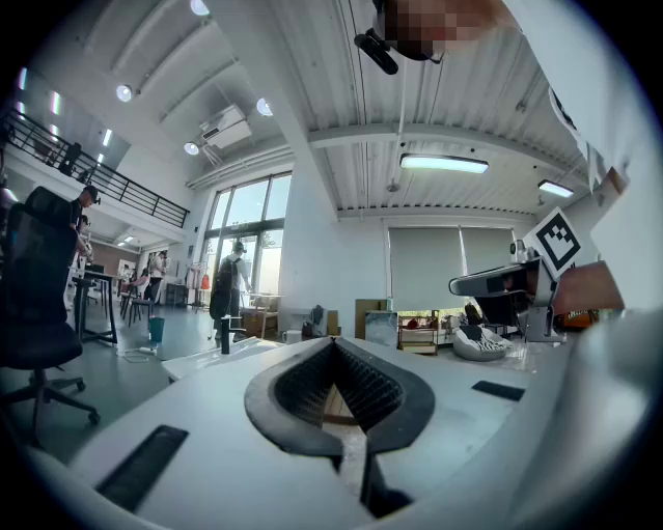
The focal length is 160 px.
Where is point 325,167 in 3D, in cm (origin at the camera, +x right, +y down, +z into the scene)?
(-9.8, -150.3, 218.1)

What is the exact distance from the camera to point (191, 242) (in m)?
4.683

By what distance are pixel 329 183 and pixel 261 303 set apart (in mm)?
2686

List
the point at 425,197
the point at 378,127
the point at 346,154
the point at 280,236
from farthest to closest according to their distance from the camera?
the point at 280,236
the point at 425,197
the point at 346,154
the point at 378,127

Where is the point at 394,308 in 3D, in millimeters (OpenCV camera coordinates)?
(1370, 951, 3211)

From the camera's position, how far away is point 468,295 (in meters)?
0.175

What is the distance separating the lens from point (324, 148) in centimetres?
194.0

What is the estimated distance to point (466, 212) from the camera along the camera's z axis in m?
3.022

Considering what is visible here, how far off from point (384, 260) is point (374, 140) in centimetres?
236.1

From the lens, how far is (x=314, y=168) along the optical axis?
6.477 ft

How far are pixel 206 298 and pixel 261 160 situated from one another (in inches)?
194.89

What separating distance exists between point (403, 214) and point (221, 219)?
19.547ft

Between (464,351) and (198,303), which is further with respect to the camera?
(198,303)

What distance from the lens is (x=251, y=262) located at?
4.270m

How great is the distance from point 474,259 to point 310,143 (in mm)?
4254

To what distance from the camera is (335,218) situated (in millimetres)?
3459

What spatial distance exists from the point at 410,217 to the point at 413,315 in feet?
7.306

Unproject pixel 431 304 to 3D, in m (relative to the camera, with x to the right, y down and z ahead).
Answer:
(2.199, 0.882, 3.087)

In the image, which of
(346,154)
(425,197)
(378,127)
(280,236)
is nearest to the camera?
(378,127)

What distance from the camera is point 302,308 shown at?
3.403m

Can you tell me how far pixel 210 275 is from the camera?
4.539m

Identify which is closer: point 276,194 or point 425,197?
point 425,197
